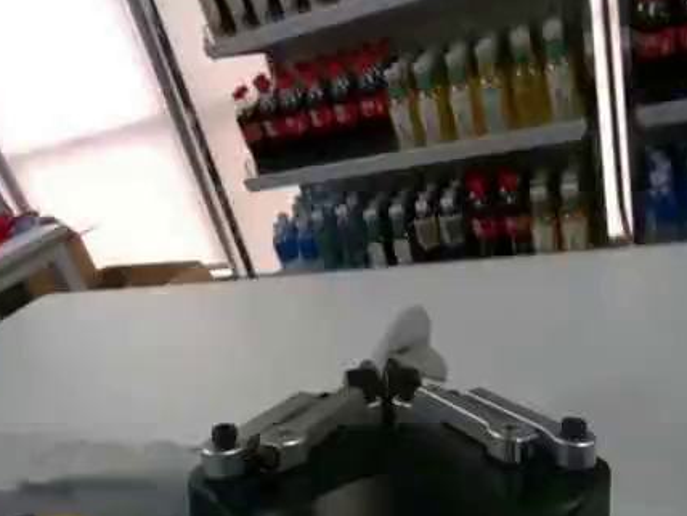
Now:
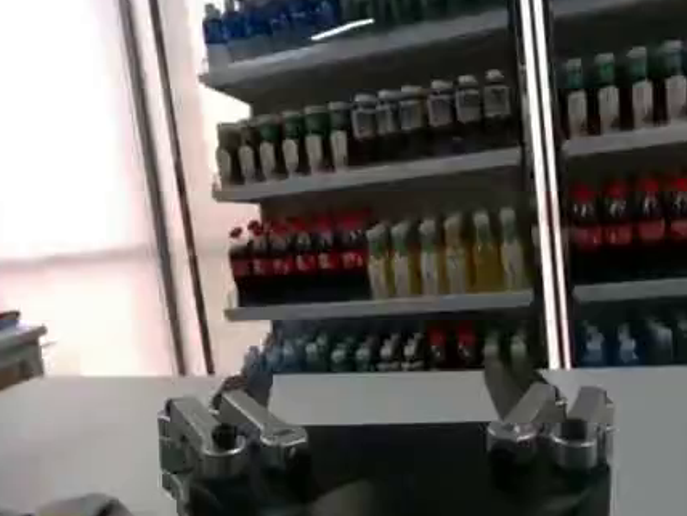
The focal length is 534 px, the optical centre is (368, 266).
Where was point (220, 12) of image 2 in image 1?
out of view
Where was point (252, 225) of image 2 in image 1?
[259, 81]
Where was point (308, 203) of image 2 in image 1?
[317, 45]
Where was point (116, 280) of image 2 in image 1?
[139, 157]
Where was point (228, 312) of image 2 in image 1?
[249, 183]
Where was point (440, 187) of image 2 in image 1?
[469, 1]
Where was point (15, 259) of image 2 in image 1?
[36, 148]
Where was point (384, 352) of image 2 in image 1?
[419, 207]
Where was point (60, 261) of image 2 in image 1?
[79, 144]
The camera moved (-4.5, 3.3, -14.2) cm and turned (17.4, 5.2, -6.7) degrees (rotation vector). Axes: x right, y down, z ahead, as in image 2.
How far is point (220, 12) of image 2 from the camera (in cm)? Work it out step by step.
Match in image 1: out of view, so can't triangulate
Depth ≈ 156.6 cm
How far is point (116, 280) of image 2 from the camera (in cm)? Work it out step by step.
Match in image 1: (139, 157)
Lens distortion: small
Corrected for the turn = (139, 157) rotated by (-17.4, -5.2, 6.7) degrees = (90, 290)
Disparity in x = 90 - 116 = -26 px
Pixels from centre = 90 - 368 = -278 px
Depth = (focal length × move right - pixels from centre × move ahead) / disparity = (534 × (-4.5) - (-278) × (-14.2)) / (-26) = (-2403 - 3947.6) / (-26) = -6350.6 / (-26) = 244.3 cm
